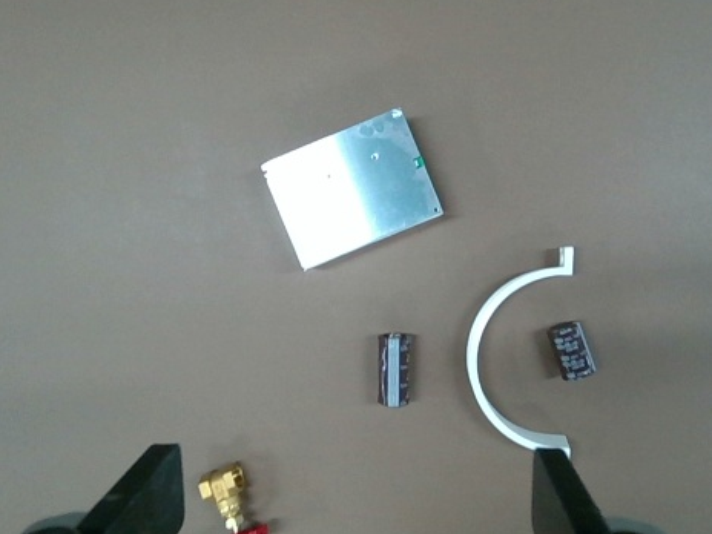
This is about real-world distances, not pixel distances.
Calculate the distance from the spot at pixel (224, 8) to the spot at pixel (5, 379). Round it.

Approximately 41 cm.

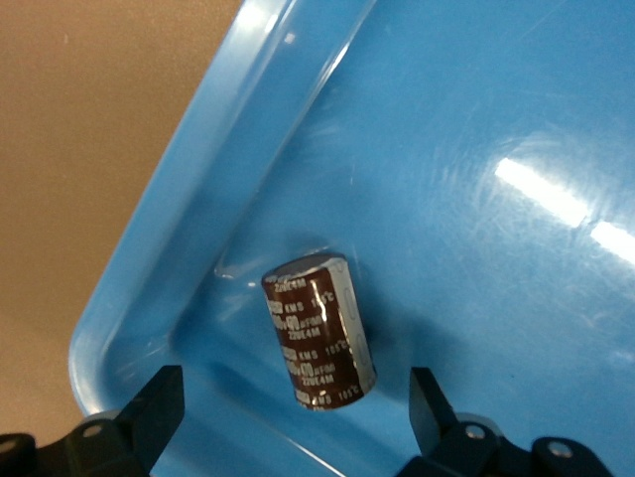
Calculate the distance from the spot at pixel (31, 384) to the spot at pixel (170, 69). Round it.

Approximately 16 cm.

